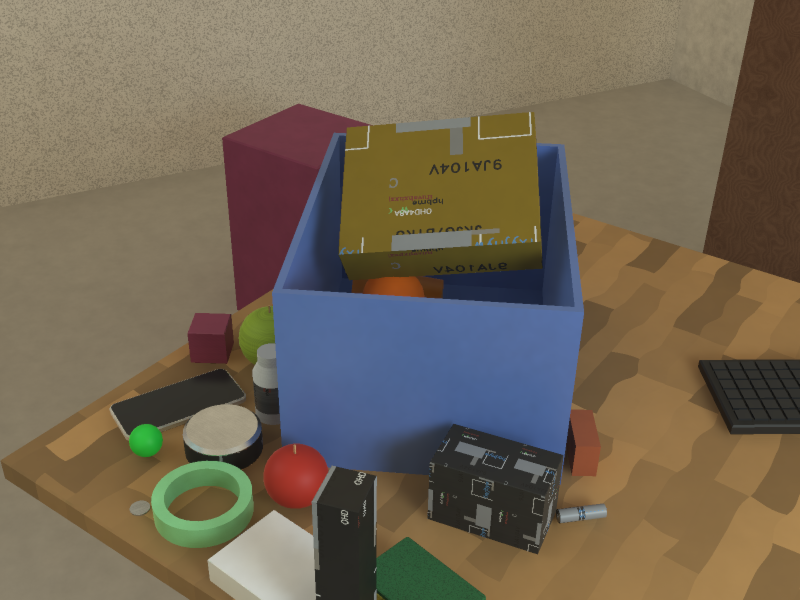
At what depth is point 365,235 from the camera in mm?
1085

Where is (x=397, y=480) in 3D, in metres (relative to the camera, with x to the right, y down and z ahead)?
(-0.003, 0.193, 1.054)

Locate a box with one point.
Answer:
(441, 198)

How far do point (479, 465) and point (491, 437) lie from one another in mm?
45

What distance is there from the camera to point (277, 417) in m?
1.124

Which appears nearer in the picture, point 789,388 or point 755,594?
point 755,594

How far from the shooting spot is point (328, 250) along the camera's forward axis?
4.112ft

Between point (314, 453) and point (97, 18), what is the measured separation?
2729mm

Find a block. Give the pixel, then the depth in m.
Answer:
(583, 443), 1.046 m

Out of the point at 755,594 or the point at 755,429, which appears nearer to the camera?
the point at 755,594

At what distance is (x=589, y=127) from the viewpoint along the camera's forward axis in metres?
4.173

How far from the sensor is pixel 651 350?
1.266 m

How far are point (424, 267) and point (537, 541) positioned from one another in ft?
1.059

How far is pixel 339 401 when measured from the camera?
1.019m

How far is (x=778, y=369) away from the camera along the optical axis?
1.208 metres

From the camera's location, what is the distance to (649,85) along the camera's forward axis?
4618mm

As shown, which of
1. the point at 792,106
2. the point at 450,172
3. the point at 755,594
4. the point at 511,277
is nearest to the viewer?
the point at 755,594

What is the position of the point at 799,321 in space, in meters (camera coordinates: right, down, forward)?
(0.539, 0.029, 1.329)

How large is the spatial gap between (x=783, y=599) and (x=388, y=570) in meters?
0.372
